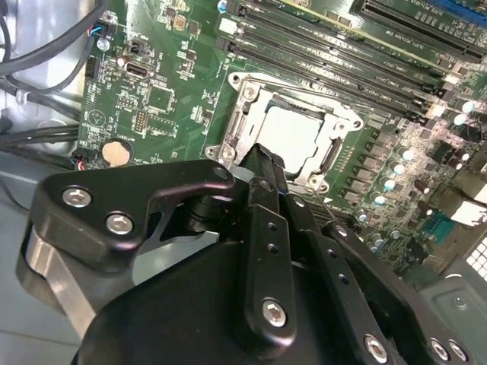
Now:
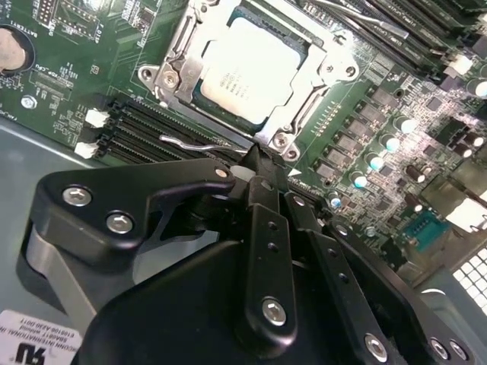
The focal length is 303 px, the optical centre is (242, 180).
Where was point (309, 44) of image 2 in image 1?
[324, 113]
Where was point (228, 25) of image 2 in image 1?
[266, 112]
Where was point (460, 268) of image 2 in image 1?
[471, 255]
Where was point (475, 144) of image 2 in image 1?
[463, 159]
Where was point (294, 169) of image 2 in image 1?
[326, 198]
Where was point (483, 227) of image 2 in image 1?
[483, 220]
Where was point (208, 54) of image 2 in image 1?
[254, 133]
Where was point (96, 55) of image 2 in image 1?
[174, 146]
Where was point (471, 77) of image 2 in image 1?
[450, 110]
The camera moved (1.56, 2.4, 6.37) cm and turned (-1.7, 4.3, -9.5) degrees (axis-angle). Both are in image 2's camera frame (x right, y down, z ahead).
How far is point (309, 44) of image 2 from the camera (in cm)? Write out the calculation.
Same point in image 1: (324, 113)
Lens distortion: small
Without the rotation = (324, 113) rotated by (1.7, -4.3, 9.5) degrees = (311, 117)
Parallax in y = 117 − 44 = 73 px
Pixels from centre = 117 − 180 = -63 px
Depth = (focal length × move down − pixels from centre × move ahead) / parallax = (303 × 2.4 − (-63) × 6.37) / 73 = (727.2 − (-401.31)) / 73 = 1128.51 / 73 = 15.5 cm
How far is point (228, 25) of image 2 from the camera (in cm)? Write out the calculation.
Same point in image 1: (266, 112)
Lens distortion: small
Without the rotation = (266, 112) rotated by (1.7, -4.3, 9.5) degrees = (255, 106)
Parallax in y = 106 − 25 = 81 px
Pixels from centre = 106 − 180 = -74 px
Depth = (focal length × move down − pixels from centre × move ahead) / parallax = (303 × 2.4 − (-74) × 6.37) / 81 = (727.2 − (-471.38)) / 81 = 1198.58 / 81 = 14.8 cm
